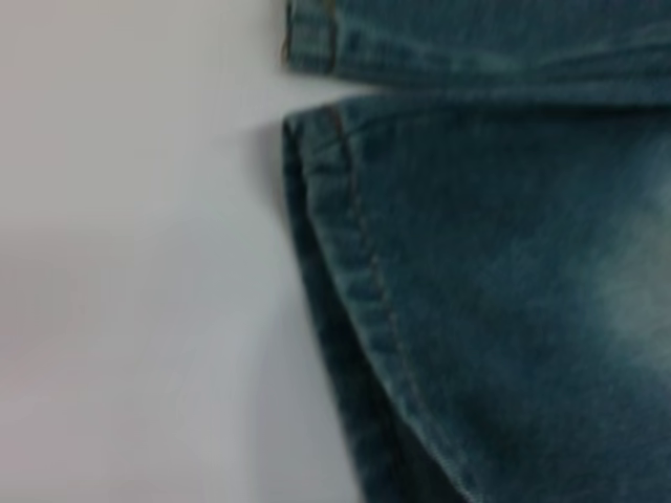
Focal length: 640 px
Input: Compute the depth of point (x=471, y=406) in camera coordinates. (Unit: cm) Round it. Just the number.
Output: 21
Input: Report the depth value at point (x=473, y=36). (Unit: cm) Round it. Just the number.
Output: 24
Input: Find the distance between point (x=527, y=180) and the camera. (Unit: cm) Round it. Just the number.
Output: 23
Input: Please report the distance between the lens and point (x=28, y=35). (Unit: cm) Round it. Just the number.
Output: 25
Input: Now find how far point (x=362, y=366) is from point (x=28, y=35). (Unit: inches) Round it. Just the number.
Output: 7
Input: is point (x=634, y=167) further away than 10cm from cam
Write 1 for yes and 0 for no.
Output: 1
